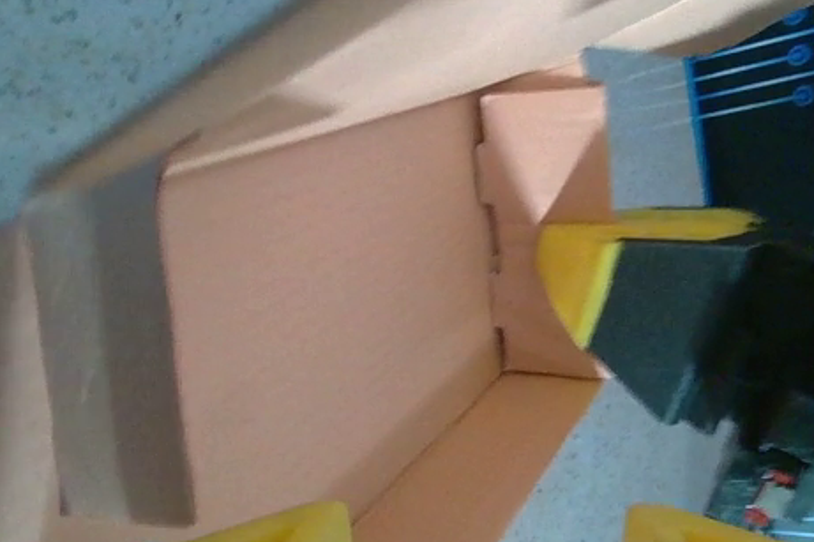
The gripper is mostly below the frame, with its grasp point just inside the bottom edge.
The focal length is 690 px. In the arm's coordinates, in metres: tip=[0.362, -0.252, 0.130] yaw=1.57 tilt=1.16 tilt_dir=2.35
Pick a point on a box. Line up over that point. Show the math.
Box: at (345, 281)
Where the gripper would land: (51, 495)
Gap right in the image ≈ 0.043 m
Gap up in the image ≈ 0.053 m
Image right, in the arm's axes = (cos(yaw), sin(yaw)) = (cos(1.57), sin(1.57)) = (0.001, 1.000)
Image up, in the arm's axes = (-sin(yaw), cos(yaw)) = (-1.000, 0.001)
Move = gap right × image right + gap up × image up = 0.043 × (0.001, 1.000) + 0.053 × (-1.000, 0.001) = (-0.053, 0.043) m
Target = tip + move = (0.362, -0.252) + (-0.053, 0.043) = (0.309, -0.209) m
Length of the move = √((-0.053)² + 0.043²) = 0.068 m
Already lined up (within 0.02 m)? 0.068 ≥ 0.02, so no
